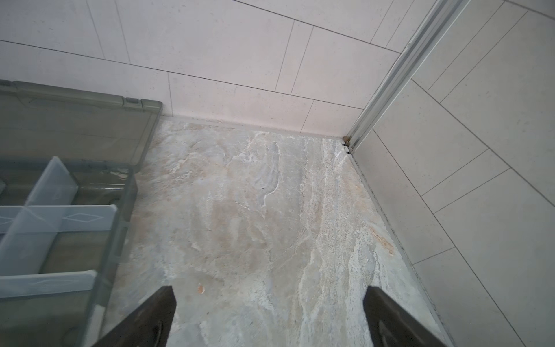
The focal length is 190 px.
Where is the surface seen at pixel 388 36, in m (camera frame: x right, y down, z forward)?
(0.241, -0.282, 0.388)

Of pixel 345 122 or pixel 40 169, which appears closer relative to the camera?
pixel 40 169

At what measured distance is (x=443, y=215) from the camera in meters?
0.326

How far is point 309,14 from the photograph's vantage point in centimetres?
33.9

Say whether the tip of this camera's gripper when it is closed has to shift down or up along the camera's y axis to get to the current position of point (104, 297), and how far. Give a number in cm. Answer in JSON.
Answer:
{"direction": "down", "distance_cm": 5.0}

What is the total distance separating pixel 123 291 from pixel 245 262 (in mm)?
141

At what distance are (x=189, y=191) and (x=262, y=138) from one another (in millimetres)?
199

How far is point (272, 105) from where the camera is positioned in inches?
17.86

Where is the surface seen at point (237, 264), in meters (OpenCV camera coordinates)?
(-0.042, 0.100, 0.267)

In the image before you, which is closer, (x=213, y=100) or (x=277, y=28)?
(x=277, y=28)

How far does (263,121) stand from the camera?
48.1cm

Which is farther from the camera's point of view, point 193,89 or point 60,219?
point 193,89

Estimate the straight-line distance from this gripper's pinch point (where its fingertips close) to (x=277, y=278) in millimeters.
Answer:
188

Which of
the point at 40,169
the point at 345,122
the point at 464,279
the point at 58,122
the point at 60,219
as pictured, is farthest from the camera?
the point at 345,122

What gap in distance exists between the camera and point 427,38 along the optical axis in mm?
376

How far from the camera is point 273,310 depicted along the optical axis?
24.5 cm

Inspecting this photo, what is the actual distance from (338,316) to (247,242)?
0.155 metres

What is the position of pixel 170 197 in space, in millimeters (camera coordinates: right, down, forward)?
(-149, 16, 297)

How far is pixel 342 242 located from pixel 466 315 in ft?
0.643

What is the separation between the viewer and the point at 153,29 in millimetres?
317

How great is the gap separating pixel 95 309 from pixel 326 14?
0.497 metres

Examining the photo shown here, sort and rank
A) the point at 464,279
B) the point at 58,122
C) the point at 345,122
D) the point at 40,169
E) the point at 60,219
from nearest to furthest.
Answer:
the point at 60,219 → the point at 40,169 → the point at 464,279 → the point at 58,122 → the point at 345,122

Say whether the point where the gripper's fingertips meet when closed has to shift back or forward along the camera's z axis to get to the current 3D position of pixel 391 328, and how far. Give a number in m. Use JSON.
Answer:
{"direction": "back", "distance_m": 0.022}

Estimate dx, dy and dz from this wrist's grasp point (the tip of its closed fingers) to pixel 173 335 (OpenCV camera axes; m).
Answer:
(-0.100, 0.098, 0.112)

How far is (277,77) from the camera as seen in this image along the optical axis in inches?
16.16

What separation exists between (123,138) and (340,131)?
503 mm

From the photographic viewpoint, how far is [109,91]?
37.4cm
